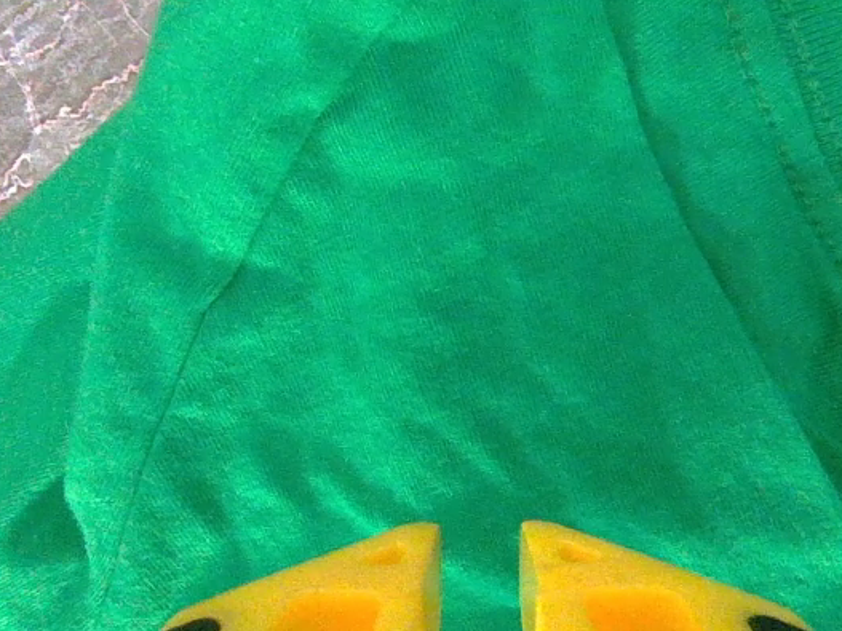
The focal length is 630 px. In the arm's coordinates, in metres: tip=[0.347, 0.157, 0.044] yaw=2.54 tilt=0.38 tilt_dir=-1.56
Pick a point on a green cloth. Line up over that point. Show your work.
Green cloth: at (483, 234)
Spot straight below the gripper: (507, 489)
Offset right in the image: about -0.005 m
Offset up in the image: about 0.046 m
Image right, in the arm's axes = (cos(yaw), sin(yaw)) = (cos(2.54), sin(2.54)) = (-0.824, 0.566)
Image up, in the arm's axes = (-sin(yaw), cos(yaw)) = (-0.566, -0.824)
Move = offset right * image right + offset up * image up = -0.005 * (-0.824, 0.566) + 0.046 * (-0.566, -0.824) = (-0.022, -0.041) m
Target = tip + move = (0.347, 0.157) + (-0.022, -0.041) = (0.325, 0.116) m
Distance to move = sqrt((-0.022)^2 + (-0.041)^2) = 0.047 m
Lined up before moving (within 0.02 m)? 0.047 >= 0.02, so no
